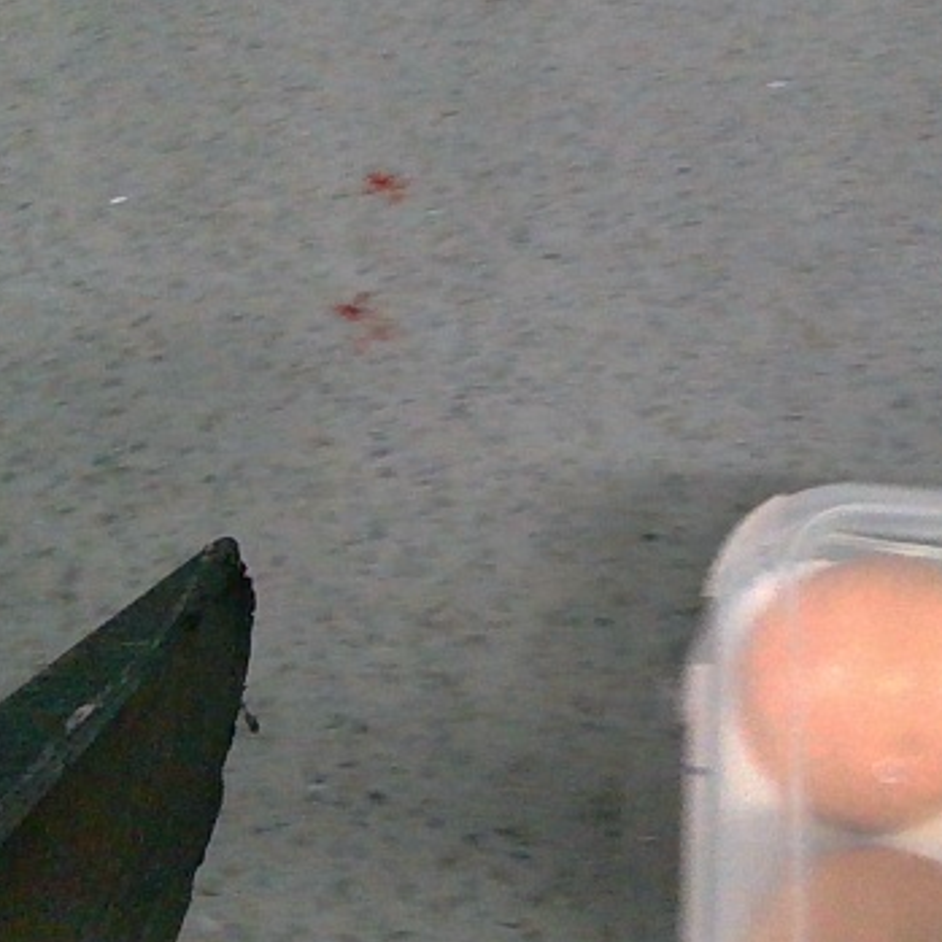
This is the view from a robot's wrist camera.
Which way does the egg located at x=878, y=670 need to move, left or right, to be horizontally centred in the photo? Left.
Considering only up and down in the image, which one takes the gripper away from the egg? Up.
